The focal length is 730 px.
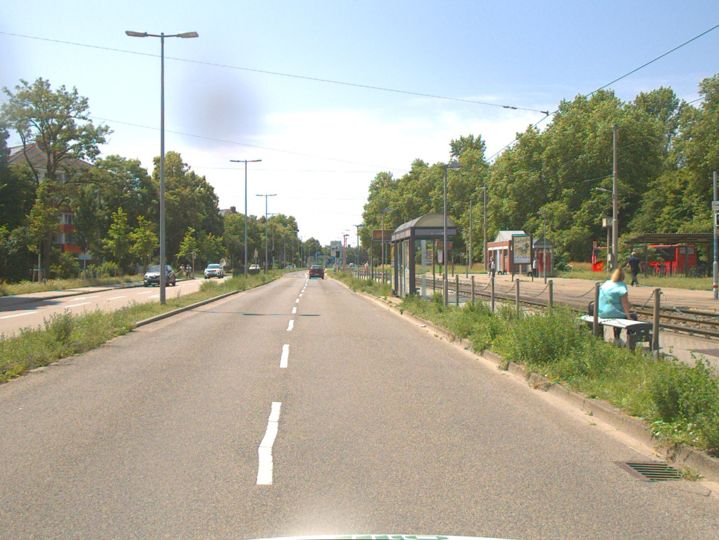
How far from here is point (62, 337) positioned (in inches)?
486

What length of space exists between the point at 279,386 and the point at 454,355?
4206 millimetres

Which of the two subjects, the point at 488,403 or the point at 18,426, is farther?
the point at 488,403

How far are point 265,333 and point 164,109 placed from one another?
1103 centimetres

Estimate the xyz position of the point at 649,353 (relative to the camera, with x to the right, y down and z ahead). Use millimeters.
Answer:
(3547, 973, 8922)

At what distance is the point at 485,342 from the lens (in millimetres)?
12657

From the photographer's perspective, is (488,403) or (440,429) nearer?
(440,429)

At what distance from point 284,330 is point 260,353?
4137 mm

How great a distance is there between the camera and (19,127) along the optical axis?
56.5m

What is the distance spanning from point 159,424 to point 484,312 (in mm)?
9903

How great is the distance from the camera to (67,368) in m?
10.3

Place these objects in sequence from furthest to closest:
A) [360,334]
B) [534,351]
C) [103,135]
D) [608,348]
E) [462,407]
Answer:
[103,135], [360,334], [534,351], [608,348], [462,407]

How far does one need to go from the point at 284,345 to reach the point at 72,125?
155ft

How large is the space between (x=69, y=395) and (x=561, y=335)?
21.0ft

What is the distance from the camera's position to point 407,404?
8.12 m

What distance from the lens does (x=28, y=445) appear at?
614cm

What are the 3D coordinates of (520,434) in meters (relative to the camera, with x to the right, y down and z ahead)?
(1.49, 1.46, 6.75)

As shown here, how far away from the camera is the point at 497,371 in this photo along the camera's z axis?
10.7 meters

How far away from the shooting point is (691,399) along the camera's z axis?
594 centimetres

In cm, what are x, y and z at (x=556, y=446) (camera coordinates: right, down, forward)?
(172, 146, 634)

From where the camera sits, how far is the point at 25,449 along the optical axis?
19.4 feet

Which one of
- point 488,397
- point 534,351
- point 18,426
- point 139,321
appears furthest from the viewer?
point 139,321

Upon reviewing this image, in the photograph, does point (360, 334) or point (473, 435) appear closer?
point (473, 435)
